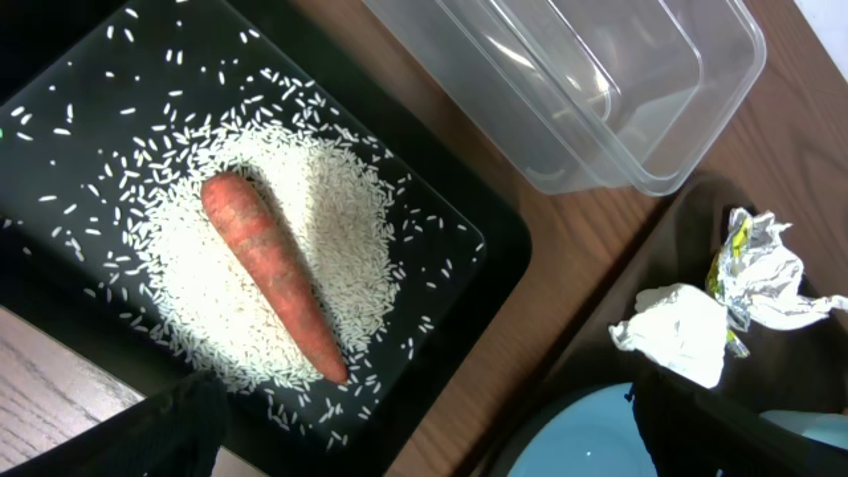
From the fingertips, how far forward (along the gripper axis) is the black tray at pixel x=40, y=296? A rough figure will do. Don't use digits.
Ten centimetres
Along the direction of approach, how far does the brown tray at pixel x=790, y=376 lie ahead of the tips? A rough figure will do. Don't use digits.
Twenty-two centimetres
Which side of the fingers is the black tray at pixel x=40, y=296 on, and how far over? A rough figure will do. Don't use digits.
Left by eighteen centimetres
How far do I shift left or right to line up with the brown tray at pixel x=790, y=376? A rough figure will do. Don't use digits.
Right by thirty-two centimetres
